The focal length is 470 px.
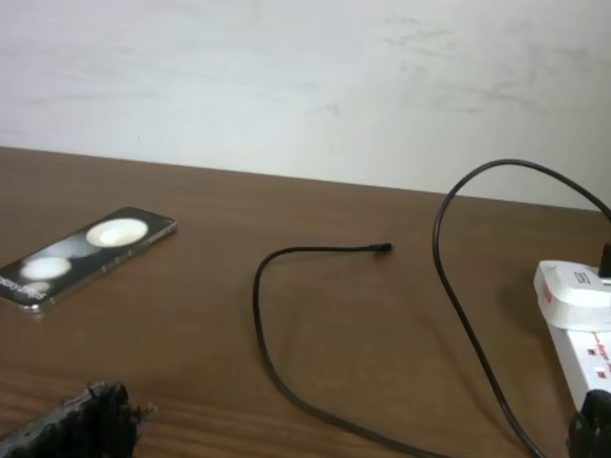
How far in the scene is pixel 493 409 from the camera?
298 mm

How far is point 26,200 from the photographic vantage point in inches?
22.41

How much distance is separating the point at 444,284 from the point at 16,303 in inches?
14.22

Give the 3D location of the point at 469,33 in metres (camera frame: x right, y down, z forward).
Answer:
(0.188, -0.224, 0.518)

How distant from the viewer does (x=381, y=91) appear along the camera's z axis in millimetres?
568

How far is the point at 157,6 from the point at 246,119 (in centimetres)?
16.3

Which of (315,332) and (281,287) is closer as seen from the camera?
(315,332)

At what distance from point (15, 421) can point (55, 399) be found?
0.075 ft

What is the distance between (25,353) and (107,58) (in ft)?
1.351

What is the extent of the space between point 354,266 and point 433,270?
7.8cm

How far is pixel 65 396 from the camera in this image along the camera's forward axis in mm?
315

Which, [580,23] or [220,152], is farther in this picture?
[220,152]

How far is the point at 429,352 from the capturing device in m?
0.347

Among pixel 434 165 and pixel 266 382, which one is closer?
pixel 266 382

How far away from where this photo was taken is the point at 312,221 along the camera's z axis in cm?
53.2

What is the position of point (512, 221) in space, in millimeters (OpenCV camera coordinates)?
(251, -9, 541)

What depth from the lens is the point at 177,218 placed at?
1.757 feet

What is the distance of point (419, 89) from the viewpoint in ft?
1.830

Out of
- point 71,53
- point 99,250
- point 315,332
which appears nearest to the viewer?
point 315,332

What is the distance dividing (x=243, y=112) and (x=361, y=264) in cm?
28.2

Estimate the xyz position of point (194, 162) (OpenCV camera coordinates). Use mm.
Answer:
(-150, -91, 667)

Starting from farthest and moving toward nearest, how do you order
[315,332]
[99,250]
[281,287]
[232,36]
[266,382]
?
[232,36] > [99,250] > [281,287] > [315,332] > [266,382]

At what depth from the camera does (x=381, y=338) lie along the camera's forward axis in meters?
0.363
